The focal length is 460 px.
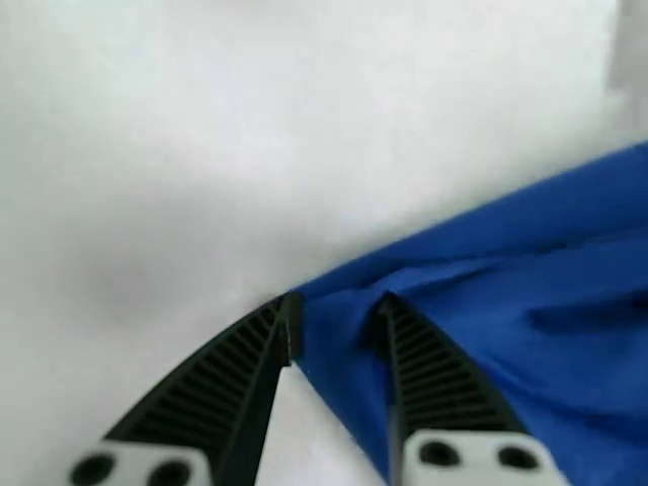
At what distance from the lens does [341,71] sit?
0.12 m

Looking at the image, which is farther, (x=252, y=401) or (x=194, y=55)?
(x=194, y=55)

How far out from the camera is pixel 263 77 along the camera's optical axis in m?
0.12

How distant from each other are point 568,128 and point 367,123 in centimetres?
5.3

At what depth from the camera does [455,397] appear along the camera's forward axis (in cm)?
8.9

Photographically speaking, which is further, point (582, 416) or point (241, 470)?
point (582, 416)

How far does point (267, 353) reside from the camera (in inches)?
4.21

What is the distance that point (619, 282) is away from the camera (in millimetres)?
123

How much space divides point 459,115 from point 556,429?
101 millimetres

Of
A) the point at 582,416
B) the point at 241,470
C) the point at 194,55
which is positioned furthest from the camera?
the point at 582,416

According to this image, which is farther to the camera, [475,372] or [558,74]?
[558,74]

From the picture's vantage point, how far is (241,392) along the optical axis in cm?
9.4

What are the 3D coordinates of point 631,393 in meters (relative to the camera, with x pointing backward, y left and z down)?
(-0.133, -0.089, 0.044)

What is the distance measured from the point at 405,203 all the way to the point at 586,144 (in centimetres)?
5.0

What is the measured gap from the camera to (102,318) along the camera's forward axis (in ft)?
0.47

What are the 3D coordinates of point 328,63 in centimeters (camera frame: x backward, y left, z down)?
(-11.5, -0.1, -4.5)

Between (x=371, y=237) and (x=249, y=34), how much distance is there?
2.45 inches

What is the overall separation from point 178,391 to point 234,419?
0.01 m

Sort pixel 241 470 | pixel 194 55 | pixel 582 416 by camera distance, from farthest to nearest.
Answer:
pixel 582 416, pixel 194 55, pixel 241 470

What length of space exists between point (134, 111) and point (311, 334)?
0.259 feet

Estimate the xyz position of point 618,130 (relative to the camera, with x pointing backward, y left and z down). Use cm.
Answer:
(-12.1, -7.8, -3.0)

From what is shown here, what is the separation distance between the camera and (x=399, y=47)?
114 millimetres

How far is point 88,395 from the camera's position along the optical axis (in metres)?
0.15
